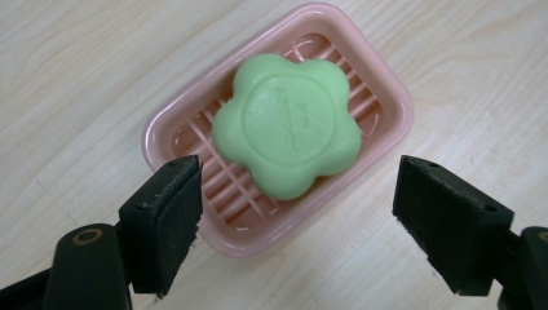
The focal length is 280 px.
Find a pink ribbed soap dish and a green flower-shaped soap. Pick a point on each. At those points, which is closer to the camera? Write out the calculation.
Pink ribbed soap dish: pixel (389, 97), depth: about 14.2 cm
Green flower-shaped soap: pixel (288, 133), depth: about 11.6 cm
Depths: 11.6 < 14.2
Closer to the camera: green flower-shaped soap
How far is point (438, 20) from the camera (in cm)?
17.5
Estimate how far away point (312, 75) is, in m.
0.12
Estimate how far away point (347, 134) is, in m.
0.12
